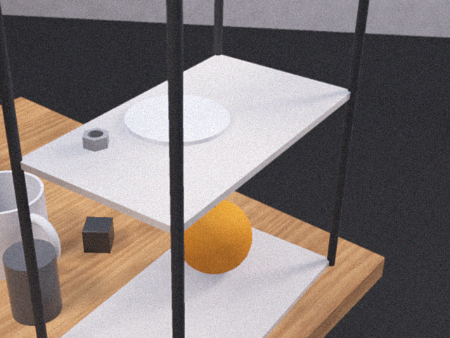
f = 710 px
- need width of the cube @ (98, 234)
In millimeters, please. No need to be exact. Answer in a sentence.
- It measures about 35 millimeters.
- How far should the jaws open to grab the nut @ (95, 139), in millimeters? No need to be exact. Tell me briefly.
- About 20 millimeters, judging by the image.
